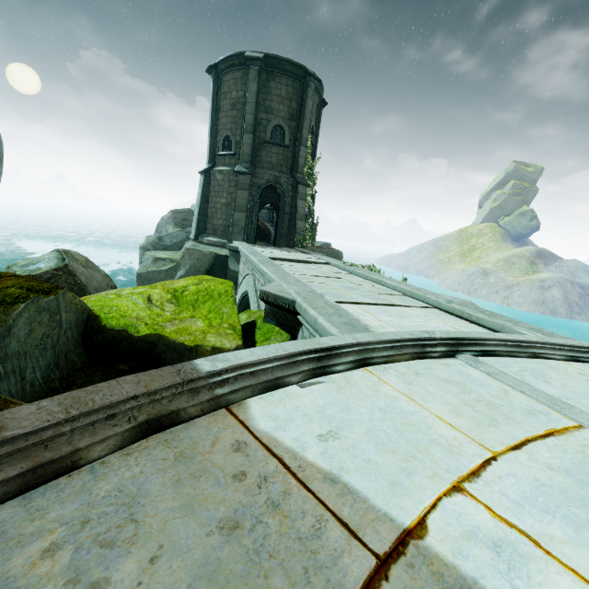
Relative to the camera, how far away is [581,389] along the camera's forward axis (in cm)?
315

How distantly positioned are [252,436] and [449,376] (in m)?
2.22

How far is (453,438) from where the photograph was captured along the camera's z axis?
6.77 feet

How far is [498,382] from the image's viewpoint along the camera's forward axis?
121 inches

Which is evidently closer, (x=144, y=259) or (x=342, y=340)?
(x=342, y=340)

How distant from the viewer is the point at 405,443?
1951 mm

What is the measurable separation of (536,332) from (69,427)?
19.7ft

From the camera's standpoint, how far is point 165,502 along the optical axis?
1.34 meters

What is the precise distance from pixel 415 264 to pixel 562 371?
217ft

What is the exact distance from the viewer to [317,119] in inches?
765

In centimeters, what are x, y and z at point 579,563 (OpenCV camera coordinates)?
(127, 120, 131)

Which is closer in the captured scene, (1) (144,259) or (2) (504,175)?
(1) (144,259)

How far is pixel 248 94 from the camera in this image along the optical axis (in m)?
15.6

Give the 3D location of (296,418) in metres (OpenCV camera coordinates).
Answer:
(0.02, 0.87, 2.06)

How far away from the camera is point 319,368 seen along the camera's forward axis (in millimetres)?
2727

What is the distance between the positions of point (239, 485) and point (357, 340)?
2.01 m

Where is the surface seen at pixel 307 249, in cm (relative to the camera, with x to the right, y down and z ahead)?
(77, -259, 1706)

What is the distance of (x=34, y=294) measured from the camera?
3.08 m

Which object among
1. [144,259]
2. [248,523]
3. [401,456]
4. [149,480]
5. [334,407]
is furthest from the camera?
[144,259]

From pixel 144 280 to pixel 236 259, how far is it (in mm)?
5502

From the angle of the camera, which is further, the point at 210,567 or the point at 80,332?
the point at 80,332

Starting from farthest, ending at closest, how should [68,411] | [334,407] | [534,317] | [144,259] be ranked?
[534,317] > [144,259] > [334,407] > [68,411]

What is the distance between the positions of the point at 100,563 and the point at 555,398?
3.60 m
